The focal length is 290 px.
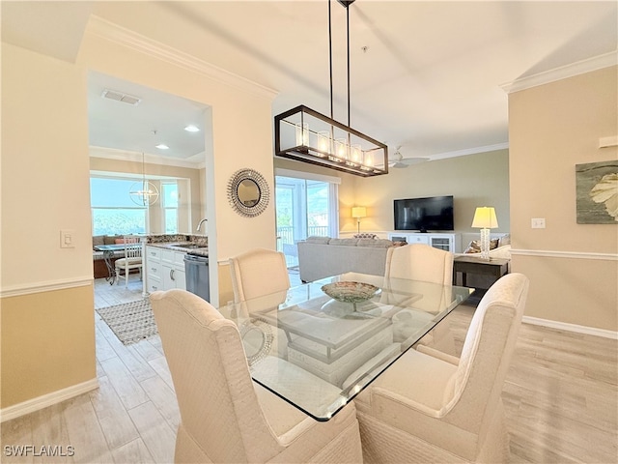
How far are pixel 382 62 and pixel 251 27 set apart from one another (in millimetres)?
1248

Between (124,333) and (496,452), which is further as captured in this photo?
(124,333)

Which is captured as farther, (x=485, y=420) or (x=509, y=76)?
(x=509, y=76)

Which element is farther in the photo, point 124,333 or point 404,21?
point 124,333

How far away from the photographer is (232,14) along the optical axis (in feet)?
6.60

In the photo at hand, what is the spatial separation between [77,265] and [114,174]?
4352mm

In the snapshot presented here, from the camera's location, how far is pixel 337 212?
25.4ft

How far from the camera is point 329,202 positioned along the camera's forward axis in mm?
7699

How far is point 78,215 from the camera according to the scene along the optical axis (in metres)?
2.07

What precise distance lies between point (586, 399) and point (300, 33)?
324 cm

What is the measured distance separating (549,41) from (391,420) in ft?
10.4

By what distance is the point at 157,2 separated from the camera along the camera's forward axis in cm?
187

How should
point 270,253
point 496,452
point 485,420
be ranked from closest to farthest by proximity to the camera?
point 485,420 → point 496,452 → point 270,253

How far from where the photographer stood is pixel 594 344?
265 centimetres

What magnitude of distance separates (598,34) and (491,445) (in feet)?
10.5

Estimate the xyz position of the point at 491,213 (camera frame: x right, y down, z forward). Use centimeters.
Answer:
(248, -25, 389)

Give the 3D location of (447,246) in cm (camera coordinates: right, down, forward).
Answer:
(322, 35, 668)

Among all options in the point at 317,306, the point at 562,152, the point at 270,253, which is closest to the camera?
the point at 317,306

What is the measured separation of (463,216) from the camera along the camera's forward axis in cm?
655

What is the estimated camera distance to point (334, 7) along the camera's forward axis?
6.43 feet

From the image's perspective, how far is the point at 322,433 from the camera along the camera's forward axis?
3.59 ft

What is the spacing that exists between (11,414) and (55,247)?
106 cm

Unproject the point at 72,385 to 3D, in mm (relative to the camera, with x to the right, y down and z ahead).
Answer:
(-1665, 1080, 2027)
